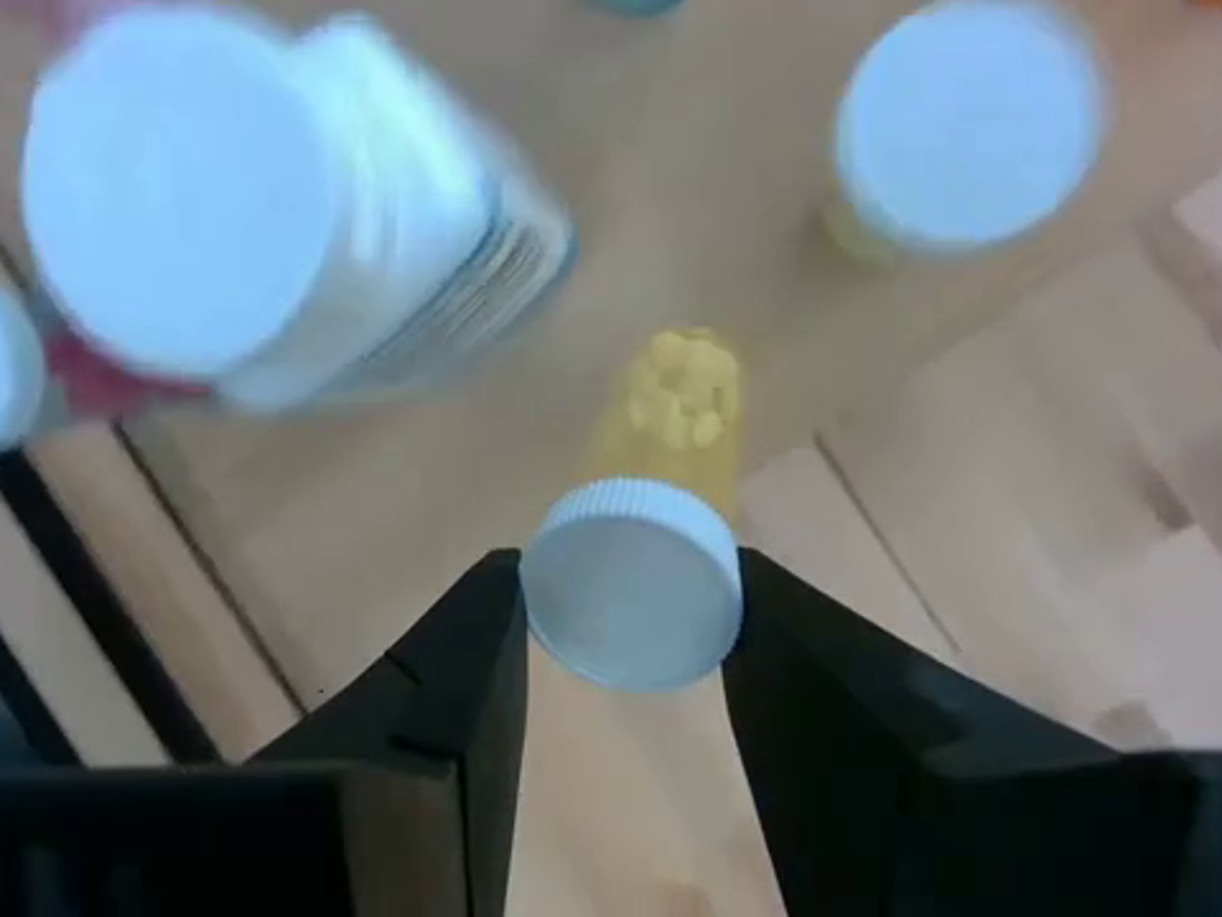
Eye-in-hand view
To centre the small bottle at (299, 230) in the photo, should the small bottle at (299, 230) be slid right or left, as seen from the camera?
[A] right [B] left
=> A
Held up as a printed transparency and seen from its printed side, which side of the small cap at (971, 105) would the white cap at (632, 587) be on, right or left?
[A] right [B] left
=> B
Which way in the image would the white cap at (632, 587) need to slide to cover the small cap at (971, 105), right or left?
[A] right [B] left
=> A
